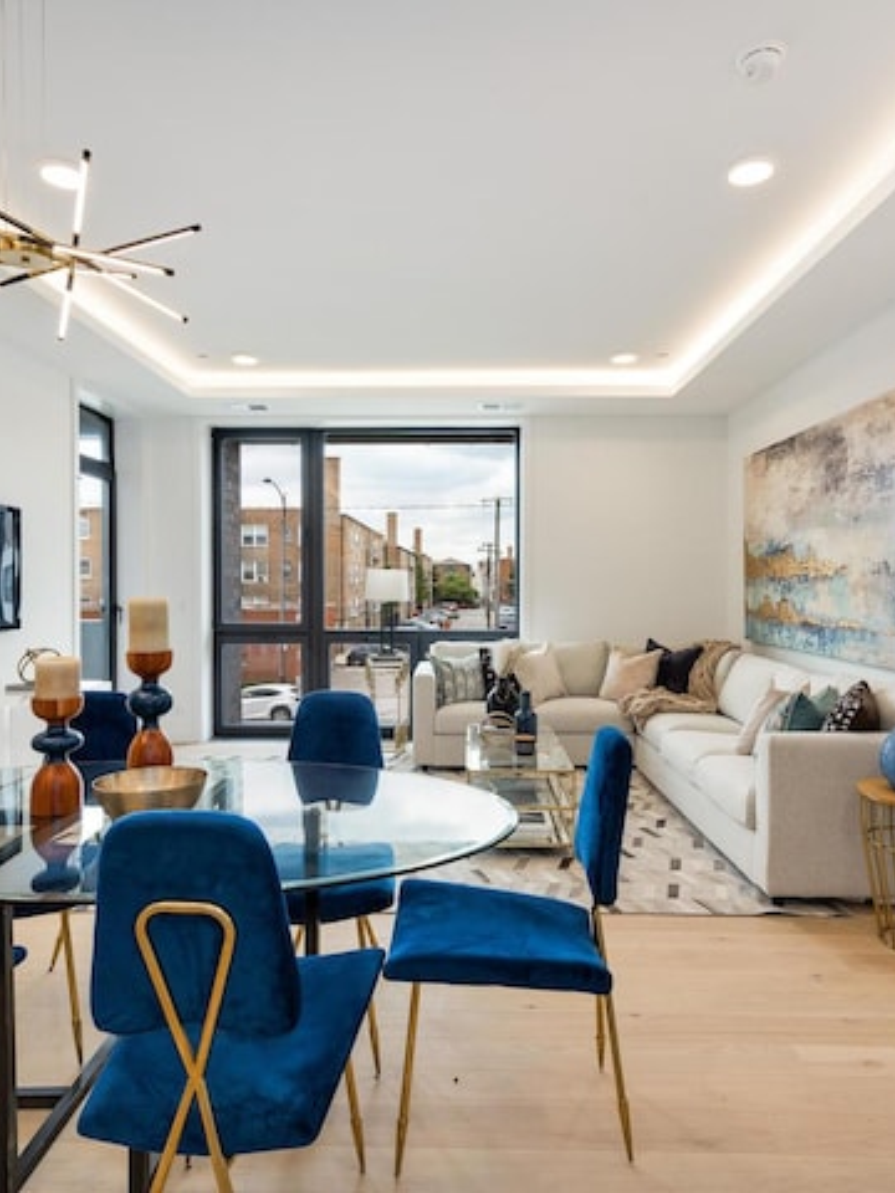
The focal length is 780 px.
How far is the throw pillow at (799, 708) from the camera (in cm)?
335.4
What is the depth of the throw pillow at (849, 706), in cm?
314.8
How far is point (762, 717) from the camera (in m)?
3.811
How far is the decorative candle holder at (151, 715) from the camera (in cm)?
206.2
